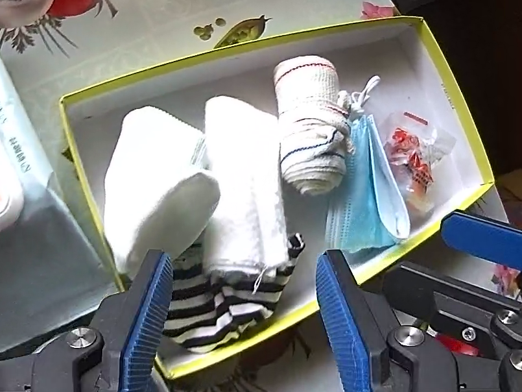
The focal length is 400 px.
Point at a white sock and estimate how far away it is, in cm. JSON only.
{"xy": [159, 191], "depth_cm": 16.1}
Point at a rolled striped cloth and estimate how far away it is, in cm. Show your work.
Position in the image: (311, 121)
Edge pixels: (308, 56), (318, 195)
Apparent size = √((318 - 308)² + (195 - 56)²) = 139 px
True size ≈ 8.2 cm
Distance = focal length · true size / apparent size = 400 · 8.2 / 139 = 23.6 cm
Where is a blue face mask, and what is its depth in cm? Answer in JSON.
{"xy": [362, 177], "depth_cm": 23.7}
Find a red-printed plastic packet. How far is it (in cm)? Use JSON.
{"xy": [416, 156], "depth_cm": 25.6}
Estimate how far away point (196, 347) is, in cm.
19.3
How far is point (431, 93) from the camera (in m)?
0.31
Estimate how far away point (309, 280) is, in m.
0.24
